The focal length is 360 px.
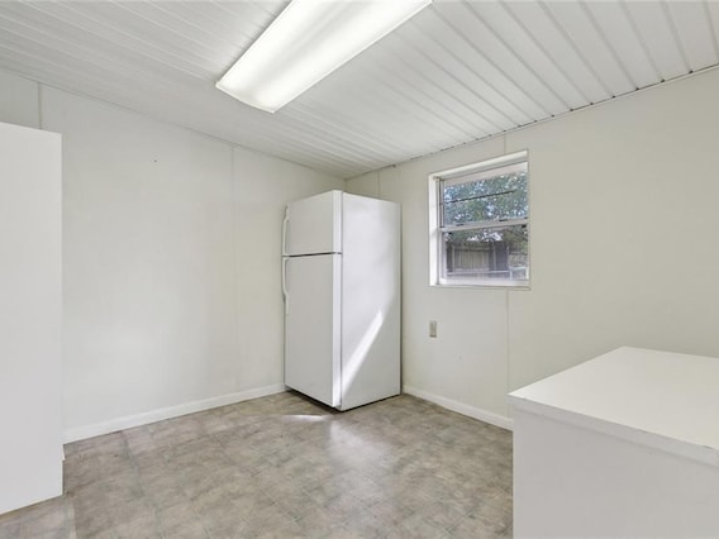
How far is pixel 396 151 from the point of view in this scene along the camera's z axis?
3.34 m

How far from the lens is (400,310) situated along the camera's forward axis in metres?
3.65

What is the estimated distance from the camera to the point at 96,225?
2552 mm

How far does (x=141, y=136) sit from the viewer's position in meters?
2.76

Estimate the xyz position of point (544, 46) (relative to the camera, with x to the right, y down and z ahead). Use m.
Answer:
(0.94, -1.14, 1.86)

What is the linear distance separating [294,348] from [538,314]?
217 cm

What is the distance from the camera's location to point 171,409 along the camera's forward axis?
2898 millimetres

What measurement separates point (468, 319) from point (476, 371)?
43cm

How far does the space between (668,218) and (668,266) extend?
28cm

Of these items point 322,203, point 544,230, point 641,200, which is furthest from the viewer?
point 322,203

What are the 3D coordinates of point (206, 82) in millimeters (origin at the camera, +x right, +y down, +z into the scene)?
(-978, -1191, 2226)

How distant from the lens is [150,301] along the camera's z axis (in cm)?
280

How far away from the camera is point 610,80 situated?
2.15 metres

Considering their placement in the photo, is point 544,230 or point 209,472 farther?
point 544,230

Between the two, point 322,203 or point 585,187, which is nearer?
point 585,187

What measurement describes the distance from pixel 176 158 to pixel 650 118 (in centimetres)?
337

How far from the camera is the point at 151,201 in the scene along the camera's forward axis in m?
2.81

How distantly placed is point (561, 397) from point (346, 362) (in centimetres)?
217

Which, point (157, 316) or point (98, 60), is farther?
point (157, 316)

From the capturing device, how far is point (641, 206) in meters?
2.25

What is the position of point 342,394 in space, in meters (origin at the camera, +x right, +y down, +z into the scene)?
(-0.16, 1.09, 3.10)

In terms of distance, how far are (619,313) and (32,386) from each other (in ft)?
11.2

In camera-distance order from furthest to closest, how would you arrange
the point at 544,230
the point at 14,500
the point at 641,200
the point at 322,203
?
the point at 322,203 > the point at 544,230 > the point at 641,200 > the point at 14,500
